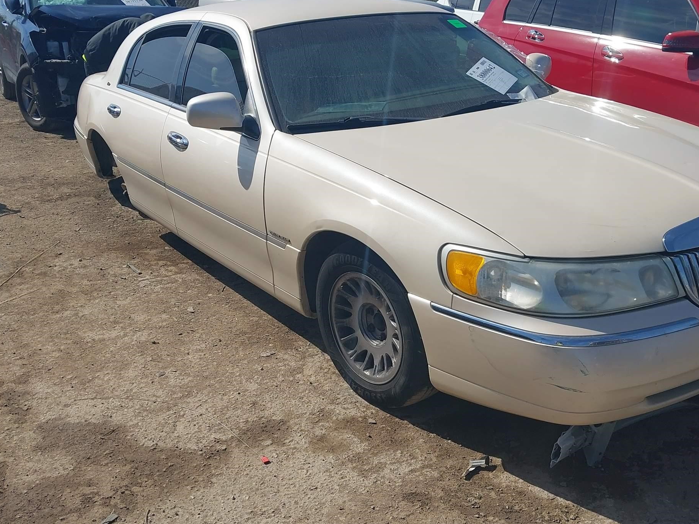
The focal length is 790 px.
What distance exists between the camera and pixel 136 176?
17.1 feet

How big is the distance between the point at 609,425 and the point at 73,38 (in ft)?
25.7

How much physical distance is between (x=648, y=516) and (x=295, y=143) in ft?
7.05

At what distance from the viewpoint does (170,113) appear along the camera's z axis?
4676 millimetres

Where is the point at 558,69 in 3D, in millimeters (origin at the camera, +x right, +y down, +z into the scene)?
(1830, -1687, 6858)

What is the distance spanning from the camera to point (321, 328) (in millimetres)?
3769

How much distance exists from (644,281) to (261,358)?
6.80 ft

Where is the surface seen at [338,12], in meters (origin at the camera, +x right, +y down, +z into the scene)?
(-0.06, -1.39, 4.39)

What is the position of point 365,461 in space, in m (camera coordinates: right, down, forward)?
(0.07, 0.81, 3.22)

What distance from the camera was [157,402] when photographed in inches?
147

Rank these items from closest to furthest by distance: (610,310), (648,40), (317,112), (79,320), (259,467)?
(610,310) → (259,467) → (317,112) → (79,320) → (648,40)

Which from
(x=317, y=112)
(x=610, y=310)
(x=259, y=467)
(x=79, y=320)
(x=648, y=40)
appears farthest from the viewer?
(x=648, y=40)

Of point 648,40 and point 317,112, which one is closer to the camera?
point 317,112

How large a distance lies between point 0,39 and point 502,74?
840 cm

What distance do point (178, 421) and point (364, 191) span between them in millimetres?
1331

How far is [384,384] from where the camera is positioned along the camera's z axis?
135 inches

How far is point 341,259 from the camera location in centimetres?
343

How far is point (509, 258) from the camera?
2734 mm

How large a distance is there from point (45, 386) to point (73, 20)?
6.06 m

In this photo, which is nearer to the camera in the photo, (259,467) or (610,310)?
(610,310)

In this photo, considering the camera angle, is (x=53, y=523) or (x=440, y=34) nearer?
(x=53, y=523)

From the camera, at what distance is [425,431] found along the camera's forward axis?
3406 mm

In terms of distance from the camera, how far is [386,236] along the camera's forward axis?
309 cm
